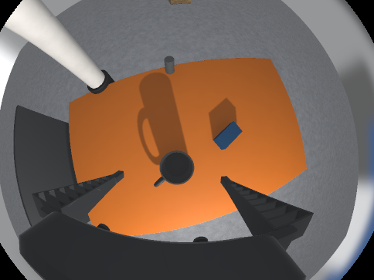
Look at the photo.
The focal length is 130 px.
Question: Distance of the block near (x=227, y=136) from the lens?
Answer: about 33.9 centimeters

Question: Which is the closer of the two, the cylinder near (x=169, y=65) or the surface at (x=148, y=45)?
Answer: the cylinder near (x=169, y=65)

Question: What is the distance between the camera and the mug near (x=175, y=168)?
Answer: about 34.8 centimeters

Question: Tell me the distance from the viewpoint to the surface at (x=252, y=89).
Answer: about 39.8 centimeters

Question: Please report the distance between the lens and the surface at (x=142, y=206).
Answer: about 33.3 centimeters

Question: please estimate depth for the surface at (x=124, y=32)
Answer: about 105.9 centimeters

